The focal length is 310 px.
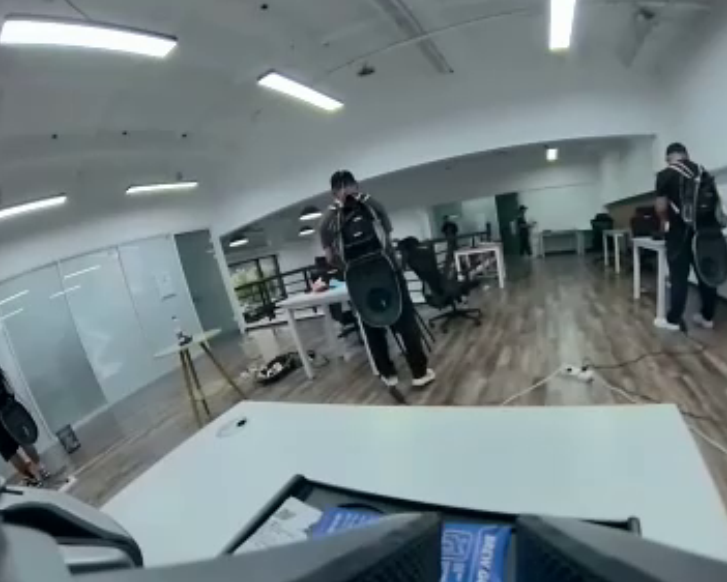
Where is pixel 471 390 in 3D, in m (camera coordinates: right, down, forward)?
(0.684, 0.648, 1.901)

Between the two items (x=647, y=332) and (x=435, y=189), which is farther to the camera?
(x=435, y=189)

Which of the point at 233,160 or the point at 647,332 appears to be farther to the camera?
the point at 233,160

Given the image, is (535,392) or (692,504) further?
(535,392)

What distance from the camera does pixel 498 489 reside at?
22.9 cm

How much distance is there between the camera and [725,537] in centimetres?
7.4

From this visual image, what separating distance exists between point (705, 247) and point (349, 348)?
3.582m

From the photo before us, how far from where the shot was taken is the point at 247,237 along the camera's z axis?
252.03 inches

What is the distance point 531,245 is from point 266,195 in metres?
4.657

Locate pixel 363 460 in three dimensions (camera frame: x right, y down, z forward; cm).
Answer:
(-1.0, 20.0, 35.0)

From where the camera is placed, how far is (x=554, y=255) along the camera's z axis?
5120 mm

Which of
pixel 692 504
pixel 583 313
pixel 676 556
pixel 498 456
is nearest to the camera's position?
pixel 676 556

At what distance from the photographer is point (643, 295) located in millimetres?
2716

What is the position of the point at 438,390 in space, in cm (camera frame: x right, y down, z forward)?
(49.0, 68.1, 205.0)

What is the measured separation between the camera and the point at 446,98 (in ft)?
13.062

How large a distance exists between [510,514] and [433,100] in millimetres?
4827

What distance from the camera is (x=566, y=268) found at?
4.865 meters

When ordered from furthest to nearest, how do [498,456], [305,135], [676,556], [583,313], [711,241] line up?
[305,135] > [583,313] > [711,241] > [498,456] > [676,556]

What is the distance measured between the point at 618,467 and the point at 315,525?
0.869 feet

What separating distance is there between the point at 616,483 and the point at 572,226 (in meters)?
5.975

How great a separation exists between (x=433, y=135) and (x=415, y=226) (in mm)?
1599

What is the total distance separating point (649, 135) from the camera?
292.4cm

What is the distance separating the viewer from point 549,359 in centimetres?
195.4
